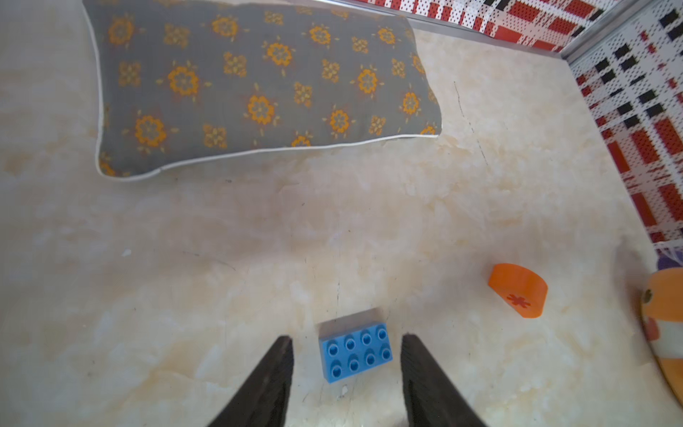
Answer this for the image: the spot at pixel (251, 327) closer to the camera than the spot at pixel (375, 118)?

yes

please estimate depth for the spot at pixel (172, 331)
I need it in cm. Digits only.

20

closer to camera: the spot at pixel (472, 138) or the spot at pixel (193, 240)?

spot at pixel (193, 240)

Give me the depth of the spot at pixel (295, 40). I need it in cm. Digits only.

24

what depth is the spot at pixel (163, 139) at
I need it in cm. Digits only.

21

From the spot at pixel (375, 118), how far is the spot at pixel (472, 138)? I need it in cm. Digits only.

19

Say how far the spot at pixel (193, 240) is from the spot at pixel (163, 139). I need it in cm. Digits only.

8

